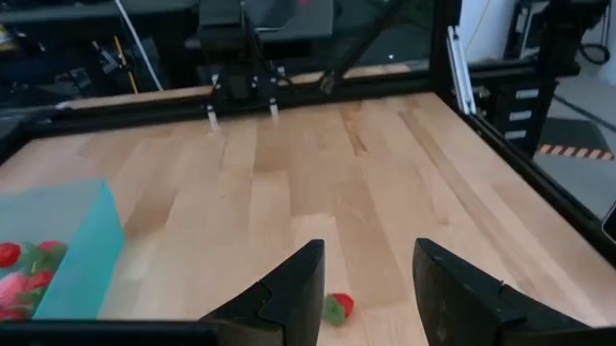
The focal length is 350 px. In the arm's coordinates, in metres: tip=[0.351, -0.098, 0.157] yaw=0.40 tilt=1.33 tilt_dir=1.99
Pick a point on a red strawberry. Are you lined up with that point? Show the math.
Red strawberry: at (6, 251)
Going straight down, the gripper lands: below the picture
Error right in the picture ≈ -0.356 m
Error up in the picture ≈ 0.175 m
Picture right, in the arm's axes = (cos(yaw), sin(yaw)) = (cos(0.40), sin(0.40)) = (0.921, 0.389)
Picture up, in the arm's axes = (-sin(yaw), cos(yaw)) = (-0.389, 0.921)
Move = error right × picture right + error up × picture up = -0.356 × (0.921, 0.389) + 0.175 × (-0.389, 0.921) = (-0.396, 0.023) m
Target = tip + move = (0.351, -0.098) + (-0.396, 0.023) = (-0.045, -0.075) m
Length of the move = √((-0.396)² + 0.023²) = 0.397 m
Lined up (within 0.02 m)? 0.397 ≥ 0.02, so no
